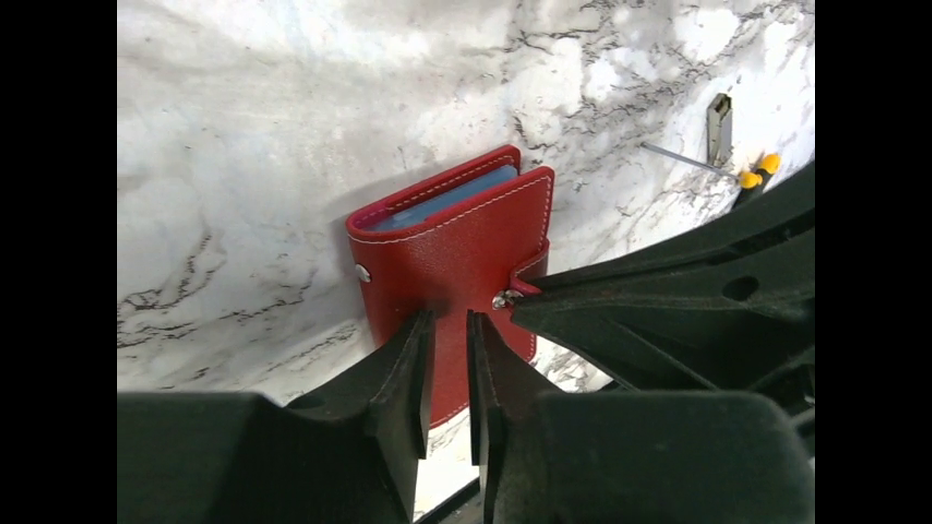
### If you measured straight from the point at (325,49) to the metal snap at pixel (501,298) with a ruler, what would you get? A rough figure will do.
~11 centimeters

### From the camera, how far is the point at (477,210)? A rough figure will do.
~14 centimeters

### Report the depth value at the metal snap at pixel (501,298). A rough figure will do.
~17 centimeters

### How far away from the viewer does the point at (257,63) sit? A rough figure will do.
~9 centimeters

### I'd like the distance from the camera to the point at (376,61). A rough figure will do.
~11 centimeters

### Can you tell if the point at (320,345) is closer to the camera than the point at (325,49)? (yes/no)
no

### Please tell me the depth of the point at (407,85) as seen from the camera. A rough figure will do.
~12 centimeters

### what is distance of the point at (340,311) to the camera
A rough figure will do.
~14 centimeters

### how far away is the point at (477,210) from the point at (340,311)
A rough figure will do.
~6 centimeters

